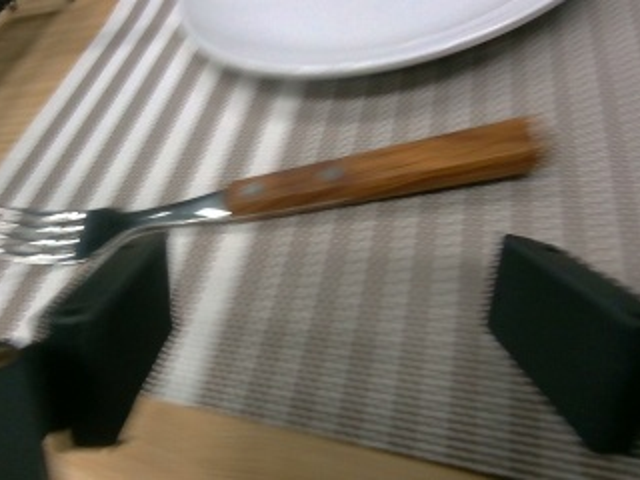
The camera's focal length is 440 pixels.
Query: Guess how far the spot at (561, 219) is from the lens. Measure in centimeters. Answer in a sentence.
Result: The estimated depth of the spot at (561, 219) from the camera is 12.5 centimeters.
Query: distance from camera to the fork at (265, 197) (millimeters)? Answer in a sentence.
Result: In this image, the depth of the fork at (265, 197) is roughly 143 millimeters.
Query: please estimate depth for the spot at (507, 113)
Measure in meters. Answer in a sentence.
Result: The distance between the lens and the spot at (507, 113) is 0.150 meters.
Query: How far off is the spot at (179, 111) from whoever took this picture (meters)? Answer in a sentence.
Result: Seen from the camera, the spot at (179, 111) lies at a depth of 0.194 meters.
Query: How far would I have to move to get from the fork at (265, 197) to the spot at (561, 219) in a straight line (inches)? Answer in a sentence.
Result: Measured in 3D, the distance from the fork at (265, 197) to the spot at (561, 219) is 3.4 inches.
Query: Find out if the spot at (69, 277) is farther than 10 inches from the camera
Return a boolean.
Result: false
